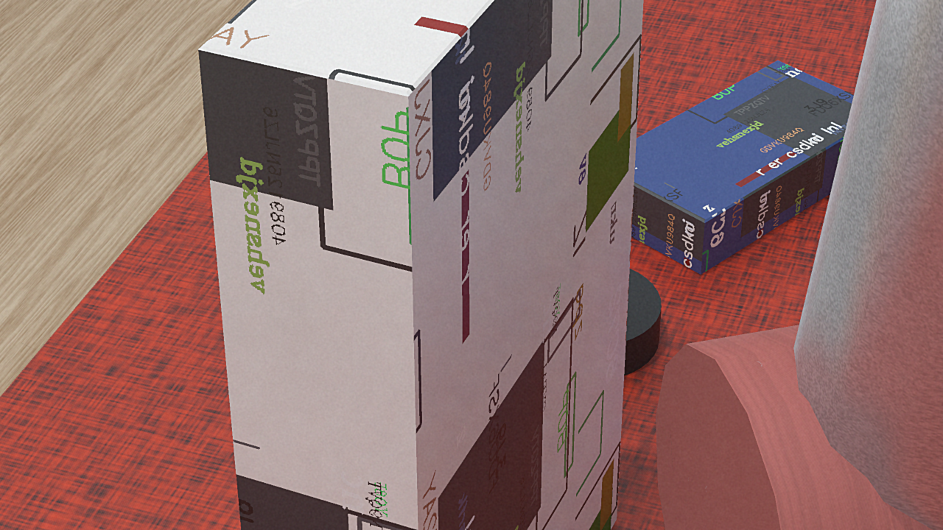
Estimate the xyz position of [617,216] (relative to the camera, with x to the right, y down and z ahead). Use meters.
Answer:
(0.051, -0.017, 0.722)

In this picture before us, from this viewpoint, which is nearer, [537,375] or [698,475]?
[698,475]

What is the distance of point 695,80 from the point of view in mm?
1103

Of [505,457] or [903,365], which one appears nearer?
[903,365]

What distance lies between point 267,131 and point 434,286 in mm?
64

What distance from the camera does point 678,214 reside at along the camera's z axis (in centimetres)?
95.2

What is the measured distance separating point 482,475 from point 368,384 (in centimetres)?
8.2

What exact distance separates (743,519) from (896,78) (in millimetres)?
139

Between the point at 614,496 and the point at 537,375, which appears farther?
the point at 614,496

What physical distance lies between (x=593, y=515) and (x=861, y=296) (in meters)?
0.326

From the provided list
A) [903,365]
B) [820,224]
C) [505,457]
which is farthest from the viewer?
[820,224]

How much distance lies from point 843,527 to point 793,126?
20.58 inches

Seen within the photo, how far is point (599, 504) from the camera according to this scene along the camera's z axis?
0.792 meters

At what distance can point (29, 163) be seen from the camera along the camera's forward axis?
261.5 centimetres

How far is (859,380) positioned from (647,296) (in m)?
0.423

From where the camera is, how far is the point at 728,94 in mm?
1032

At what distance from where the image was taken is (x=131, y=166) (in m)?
2.607

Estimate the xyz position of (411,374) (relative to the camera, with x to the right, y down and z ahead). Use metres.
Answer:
(-0.016, 0.030, 0.569)

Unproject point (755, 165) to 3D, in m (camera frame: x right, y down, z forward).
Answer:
(0.133, -0.047, 0.979)

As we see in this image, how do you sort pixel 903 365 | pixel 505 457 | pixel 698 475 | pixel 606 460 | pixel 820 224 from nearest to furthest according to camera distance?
pixel 903 365
pixel 698 475
pixel 505 457
pixel 606 460
pixel 820 224

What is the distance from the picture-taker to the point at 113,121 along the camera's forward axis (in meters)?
2.695

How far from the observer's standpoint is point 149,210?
2528 millimetres

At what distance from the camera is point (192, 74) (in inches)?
109.95
